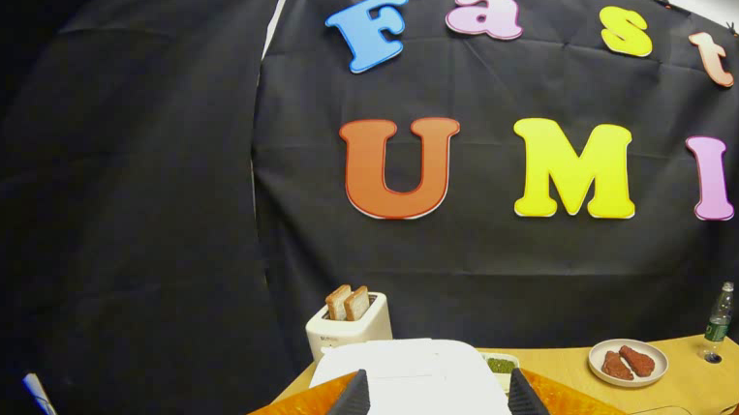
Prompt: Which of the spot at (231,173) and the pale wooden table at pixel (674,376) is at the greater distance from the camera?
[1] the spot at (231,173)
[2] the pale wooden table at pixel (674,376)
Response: [1] the spot at (231,173)

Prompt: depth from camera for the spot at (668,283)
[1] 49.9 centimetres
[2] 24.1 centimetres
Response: [1] 49.9 centimetres

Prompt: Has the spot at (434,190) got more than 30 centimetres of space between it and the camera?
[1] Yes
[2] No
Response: [1] Yes

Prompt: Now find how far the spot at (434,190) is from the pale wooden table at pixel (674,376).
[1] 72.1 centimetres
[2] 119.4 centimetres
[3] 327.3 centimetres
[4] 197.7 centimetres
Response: [1] 72.1 centimetres

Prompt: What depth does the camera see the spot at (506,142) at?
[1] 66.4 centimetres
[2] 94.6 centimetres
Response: [1] 66.4 centimetres

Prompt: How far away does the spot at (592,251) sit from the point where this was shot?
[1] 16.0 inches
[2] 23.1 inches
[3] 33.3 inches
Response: [2] 23.1 inches

